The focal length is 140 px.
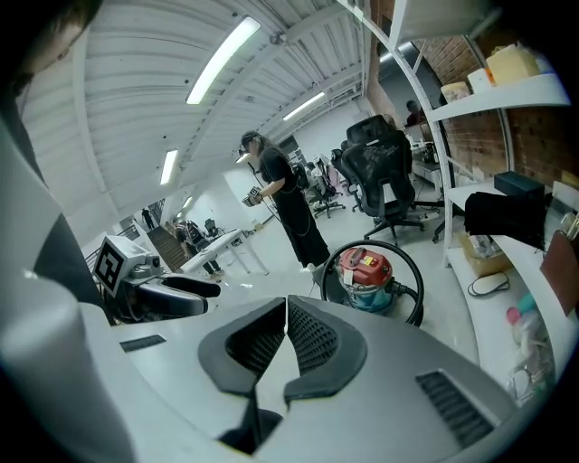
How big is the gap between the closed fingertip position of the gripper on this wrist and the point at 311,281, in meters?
1.394

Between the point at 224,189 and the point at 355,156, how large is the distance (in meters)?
4.539

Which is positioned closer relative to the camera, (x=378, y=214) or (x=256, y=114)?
(x=378, y=214)

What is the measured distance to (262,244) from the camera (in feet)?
10.651

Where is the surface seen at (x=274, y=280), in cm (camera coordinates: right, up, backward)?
(-17.6, -66.4, -171.9)

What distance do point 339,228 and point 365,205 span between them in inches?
37.86

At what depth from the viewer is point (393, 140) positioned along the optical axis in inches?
29.57

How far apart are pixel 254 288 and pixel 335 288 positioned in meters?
1.229

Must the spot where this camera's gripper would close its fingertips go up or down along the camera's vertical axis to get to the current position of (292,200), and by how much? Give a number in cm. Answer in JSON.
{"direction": "up", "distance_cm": 31.2}

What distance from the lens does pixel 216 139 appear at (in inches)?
113.42

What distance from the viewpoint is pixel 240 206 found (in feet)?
15.088

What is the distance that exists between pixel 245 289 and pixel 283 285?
25.91 inches

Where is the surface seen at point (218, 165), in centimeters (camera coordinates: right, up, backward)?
(-239.8, 221.5, -417.1)

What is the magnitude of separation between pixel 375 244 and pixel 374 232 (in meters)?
0.765

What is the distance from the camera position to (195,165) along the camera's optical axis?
3369mm

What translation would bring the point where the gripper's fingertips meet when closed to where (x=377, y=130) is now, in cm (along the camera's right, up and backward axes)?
(64.1, 75.8, -63.1)

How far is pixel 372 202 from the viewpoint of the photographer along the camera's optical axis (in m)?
1.121

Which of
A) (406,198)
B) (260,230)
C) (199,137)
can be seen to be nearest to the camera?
(406,198)

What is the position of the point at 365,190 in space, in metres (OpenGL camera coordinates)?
(0.695, 0.359, -1.115)

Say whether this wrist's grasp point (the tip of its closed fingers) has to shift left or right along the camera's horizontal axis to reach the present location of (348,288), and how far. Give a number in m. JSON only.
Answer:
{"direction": "right", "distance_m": 0.354}

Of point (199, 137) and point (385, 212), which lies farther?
point (199, 137)

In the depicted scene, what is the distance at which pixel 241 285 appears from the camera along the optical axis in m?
1.987

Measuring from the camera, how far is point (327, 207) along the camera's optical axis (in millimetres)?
2795

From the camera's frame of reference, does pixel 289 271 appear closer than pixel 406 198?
No

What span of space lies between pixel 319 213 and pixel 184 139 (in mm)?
3446

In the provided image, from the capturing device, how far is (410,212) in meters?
1.434

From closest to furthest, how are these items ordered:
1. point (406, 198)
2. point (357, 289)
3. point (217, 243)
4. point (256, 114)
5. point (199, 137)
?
1. point (357, 289)
2. point (406, 198)
3. point (217, 243)
4. point (199, 137)
5. point (256, 114)
